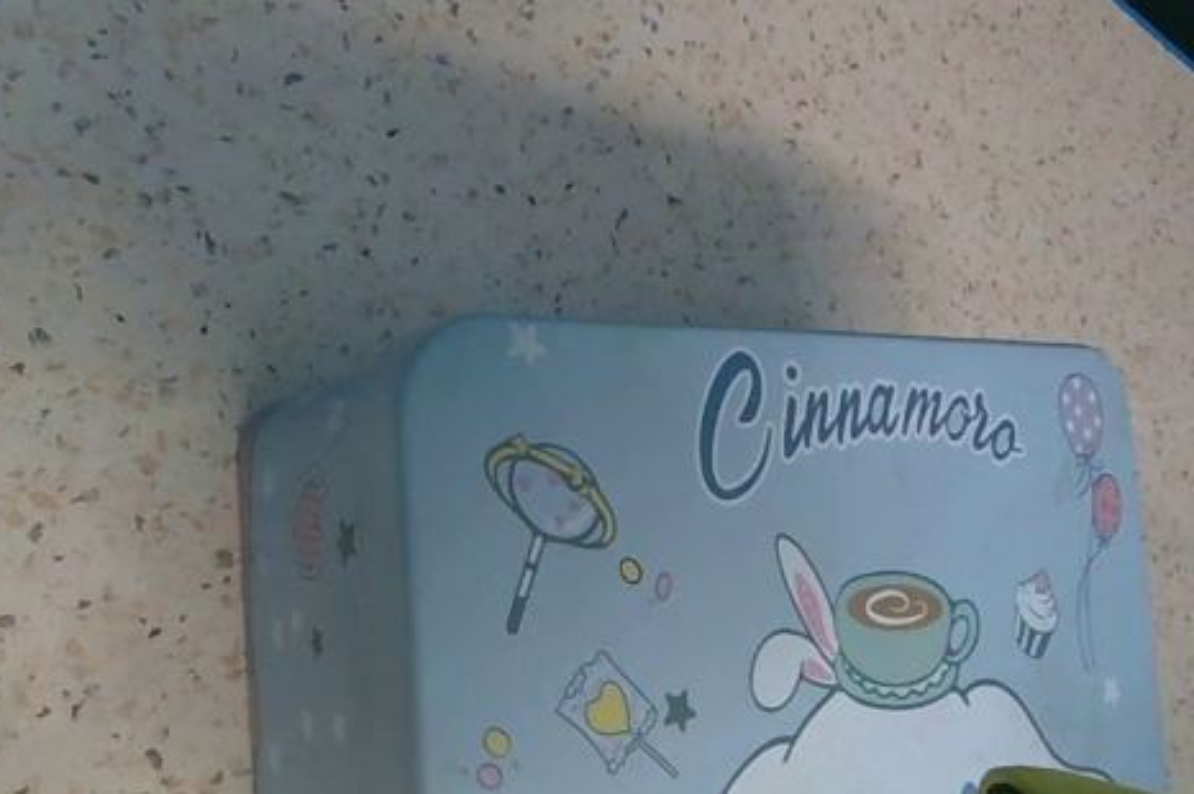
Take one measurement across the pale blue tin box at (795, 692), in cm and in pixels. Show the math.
Actual span: about 18.3 cm
Endpoints: (254, 692), (1156, 692)
Apparent span = 1156 - 254 = 902 px
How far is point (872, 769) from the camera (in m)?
0.161
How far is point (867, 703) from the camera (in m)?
0.161
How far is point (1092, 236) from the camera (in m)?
0.353
